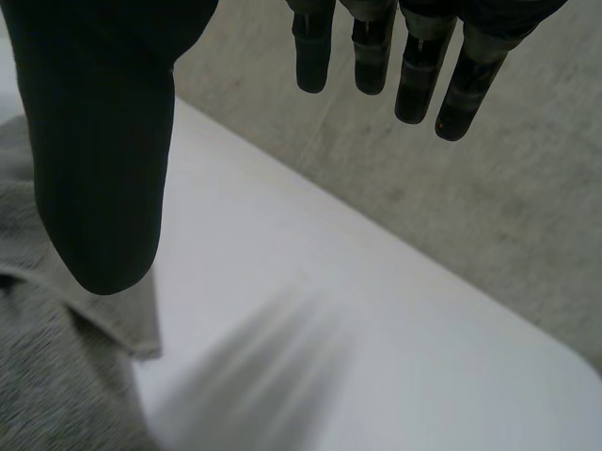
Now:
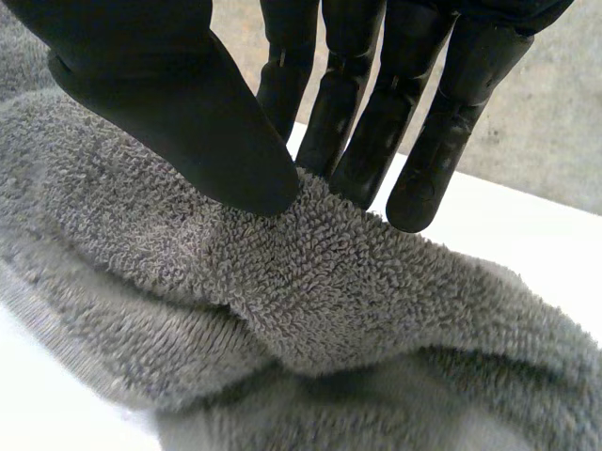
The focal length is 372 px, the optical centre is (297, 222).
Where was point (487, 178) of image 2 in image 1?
[385, 227]
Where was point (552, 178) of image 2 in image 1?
[431, 238]
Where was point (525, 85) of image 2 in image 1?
[426, 161]
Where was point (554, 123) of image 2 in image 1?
[440, 196]
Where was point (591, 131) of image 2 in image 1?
[463, 209]
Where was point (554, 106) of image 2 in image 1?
[443, 183]
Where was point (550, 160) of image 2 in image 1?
[432, 224]
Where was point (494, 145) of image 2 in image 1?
[395, 201]
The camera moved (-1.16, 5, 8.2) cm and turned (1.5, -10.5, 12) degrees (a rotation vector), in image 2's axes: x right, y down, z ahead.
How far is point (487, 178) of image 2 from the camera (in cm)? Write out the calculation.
In image 1: (385, 227)
Lens distortion: small
With the camera's turn undone = (385, 227) rotated by (-1.5, 10.5, -12) degrees = (461, 210)
Disparity in y = 210 - 178 = 32 px
Pixels from centre = 210 - 222 = -12 px
Depth = (focal length * move down - pixels from centre * move ahead) / disparity = (372 * 5 - (-12) * 8.2) / 32 = (1860 - (-98.4)) / 32 = 1958.4 / 32 = 61.2 cm
